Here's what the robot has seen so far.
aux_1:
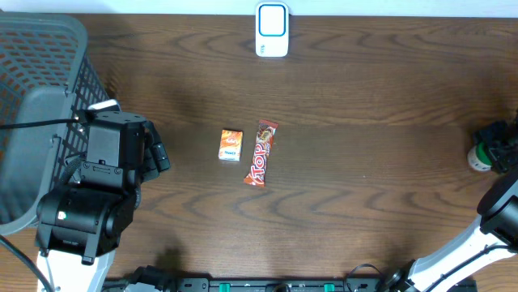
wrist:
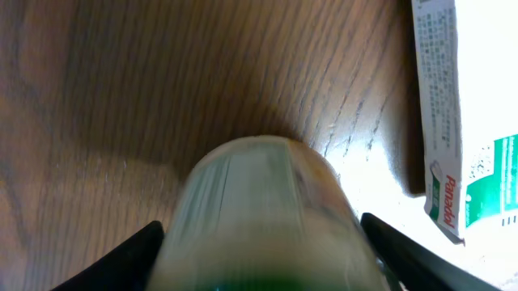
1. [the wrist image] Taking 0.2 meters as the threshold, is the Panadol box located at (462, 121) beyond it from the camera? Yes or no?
No.
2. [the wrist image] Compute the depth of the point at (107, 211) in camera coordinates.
0.13 meters.
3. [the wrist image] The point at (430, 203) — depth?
0.12 meters.
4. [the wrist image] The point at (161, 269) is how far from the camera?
0.06 meters.
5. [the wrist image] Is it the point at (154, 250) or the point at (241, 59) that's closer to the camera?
The point at (154, 250).
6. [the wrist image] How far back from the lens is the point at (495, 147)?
0.10 meters.
